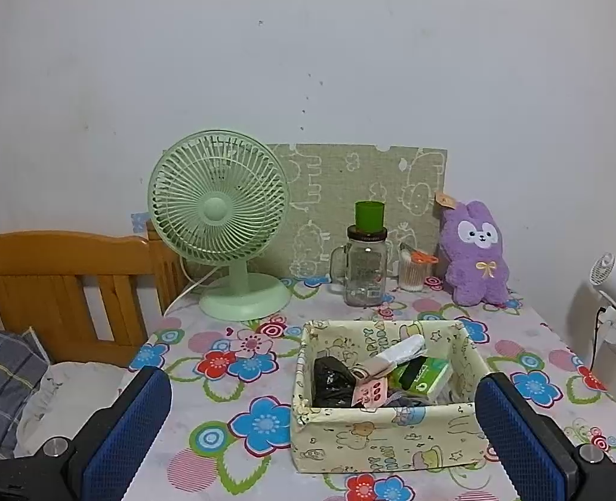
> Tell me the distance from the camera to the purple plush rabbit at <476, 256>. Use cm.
66.5 cm
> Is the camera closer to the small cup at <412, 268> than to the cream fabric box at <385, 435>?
no
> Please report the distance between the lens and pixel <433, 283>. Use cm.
76.8 cm
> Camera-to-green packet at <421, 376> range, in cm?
37.2 cm
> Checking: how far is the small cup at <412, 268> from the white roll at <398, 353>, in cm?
34.6 cm
